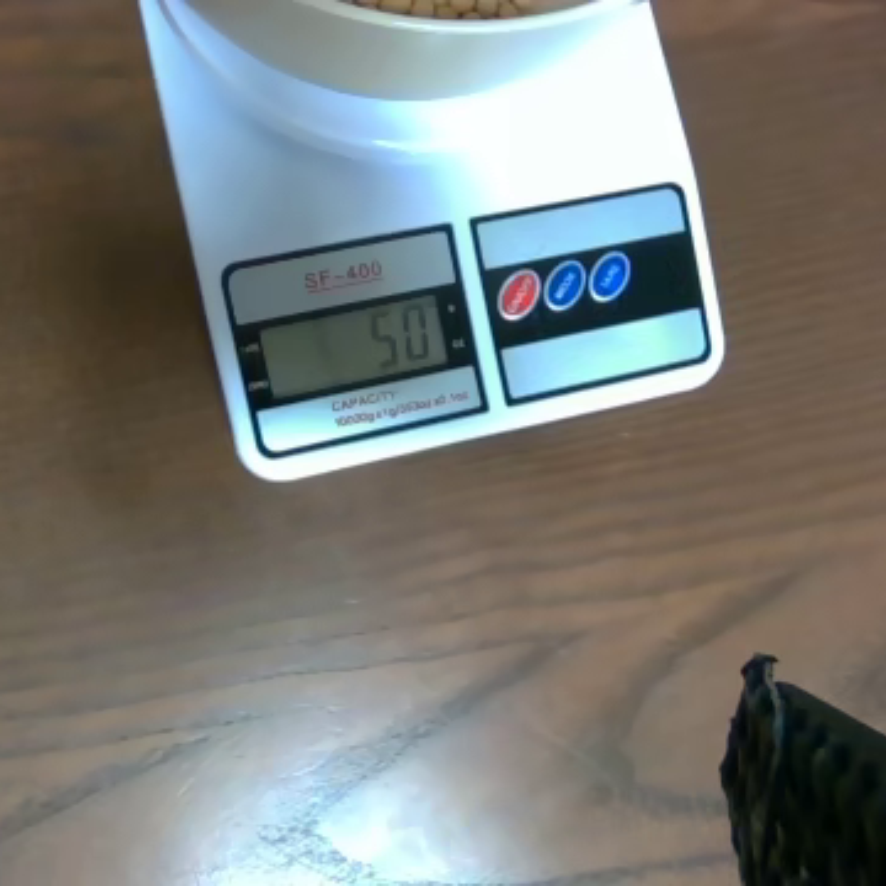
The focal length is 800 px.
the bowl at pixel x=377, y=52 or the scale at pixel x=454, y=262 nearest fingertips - The bowl.
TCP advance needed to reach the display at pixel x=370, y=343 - 14.5 centimetres.
